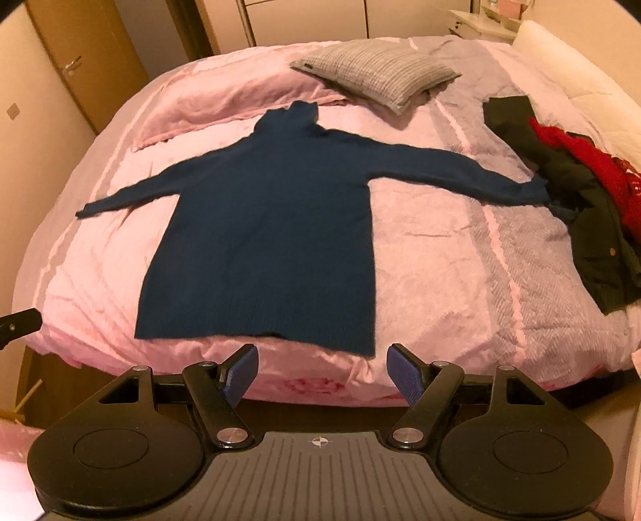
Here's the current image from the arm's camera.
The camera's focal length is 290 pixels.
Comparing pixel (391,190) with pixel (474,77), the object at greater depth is pixel (474,77).
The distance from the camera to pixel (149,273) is 22 inches.
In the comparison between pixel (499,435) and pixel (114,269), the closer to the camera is pixel (499,435).
